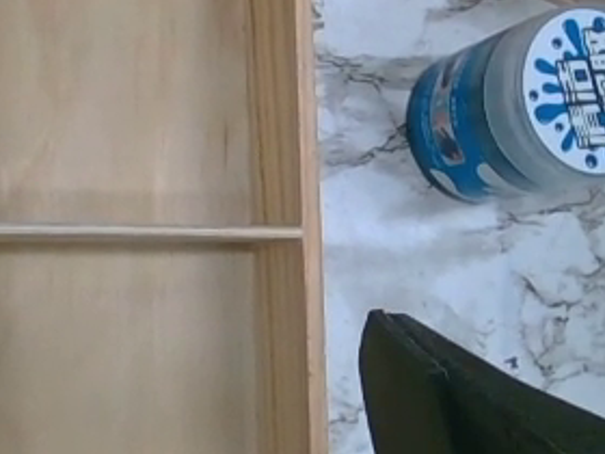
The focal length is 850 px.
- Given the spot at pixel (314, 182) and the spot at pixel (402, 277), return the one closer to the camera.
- the spot at pixel (314, 182)
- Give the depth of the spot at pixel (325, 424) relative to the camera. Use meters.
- about 0.287 m
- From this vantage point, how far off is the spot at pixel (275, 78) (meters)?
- about 0.307 m
